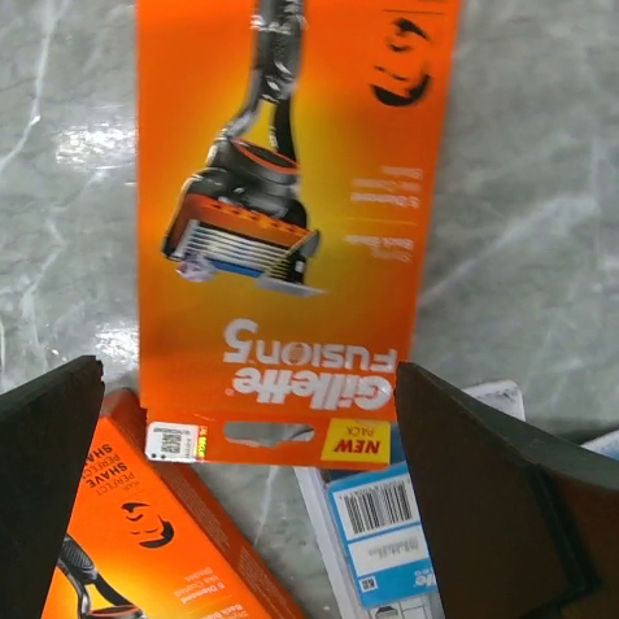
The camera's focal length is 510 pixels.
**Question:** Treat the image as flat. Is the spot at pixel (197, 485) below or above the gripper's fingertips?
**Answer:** Below

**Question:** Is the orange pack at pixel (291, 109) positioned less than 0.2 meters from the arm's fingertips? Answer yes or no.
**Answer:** Yes

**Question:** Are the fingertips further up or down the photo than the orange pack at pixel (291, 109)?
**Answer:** Down

